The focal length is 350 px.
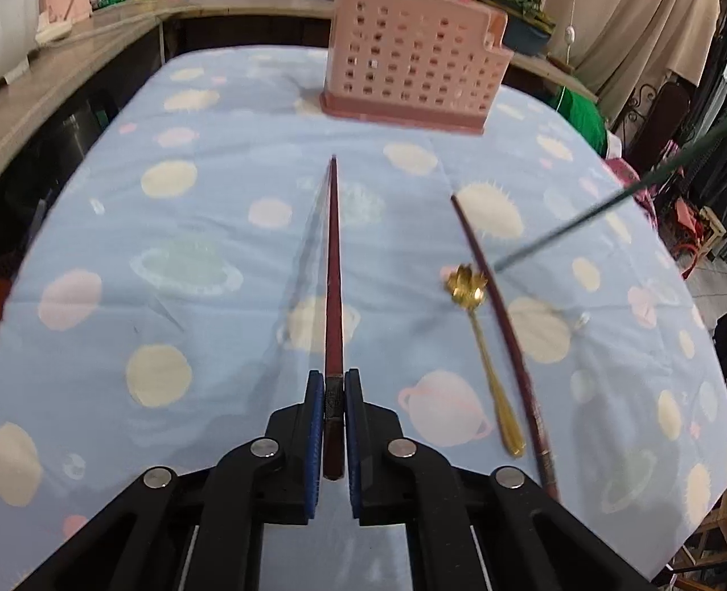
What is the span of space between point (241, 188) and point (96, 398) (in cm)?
16.9

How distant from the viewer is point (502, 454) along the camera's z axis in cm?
16.4

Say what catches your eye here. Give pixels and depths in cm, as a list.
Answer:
- gold spoon [481,341]: 20.1 cm
- dark red chopstick [333,255]: 19.5 cm
- table [196,273]: 18.6 cm
- pink perforated utensil basket [413,70]: 28.3 cm

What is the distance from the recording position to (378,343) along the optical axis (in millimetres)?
187

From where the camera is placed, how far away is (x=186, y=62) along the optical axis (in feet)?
1.190

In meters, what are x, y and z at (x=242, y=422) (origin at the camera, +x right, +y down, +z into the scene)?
(-0.055, 0.059, 0.148)

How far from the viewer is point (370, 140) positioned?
0.296 metres

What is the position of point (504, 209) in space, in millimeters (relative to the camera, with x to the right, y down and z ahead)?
(122, -73, 279)

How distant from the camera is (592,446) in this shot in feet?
0.572

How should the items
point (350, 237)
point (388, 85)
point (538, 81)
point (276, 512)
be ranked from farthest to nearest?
point (538, 81)
point (388, 85)
point (350, 237)
point (276, 512)

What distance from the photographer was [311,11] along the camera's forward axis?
0.514 m

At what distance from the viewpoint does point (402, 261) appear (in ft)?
0.730

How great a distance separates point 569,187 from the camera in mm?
336

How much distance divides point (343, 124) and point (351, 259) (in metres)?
0.169

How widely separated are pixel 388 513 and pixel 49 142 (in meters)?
0.622

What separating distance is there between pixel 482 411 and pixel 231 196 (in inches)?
8.26

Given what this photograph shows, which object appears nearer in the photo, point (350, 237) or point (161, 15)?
point (350, 237)

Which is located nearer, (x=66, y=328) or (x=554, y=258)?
(x=66, y=328)
